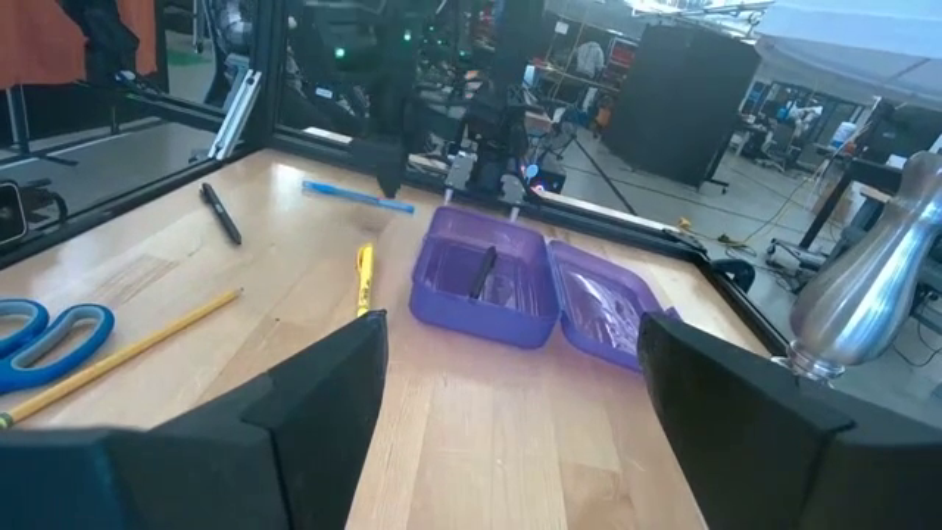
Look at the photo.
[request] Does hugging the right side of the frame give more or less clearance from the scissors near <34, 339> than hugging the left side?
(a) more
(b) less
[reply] a
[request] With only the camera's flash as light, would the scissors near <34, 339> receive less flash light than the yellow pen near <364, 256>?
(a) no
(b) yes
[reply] a
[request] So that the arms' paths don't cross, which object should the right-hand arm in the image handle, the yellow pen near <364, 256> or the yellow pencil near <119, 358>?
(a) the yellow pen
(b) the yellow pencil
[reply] a
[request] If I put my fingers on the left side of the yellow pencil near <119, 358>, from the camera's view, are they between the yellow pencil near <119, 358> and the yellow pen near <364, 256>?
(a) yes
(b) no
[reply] b
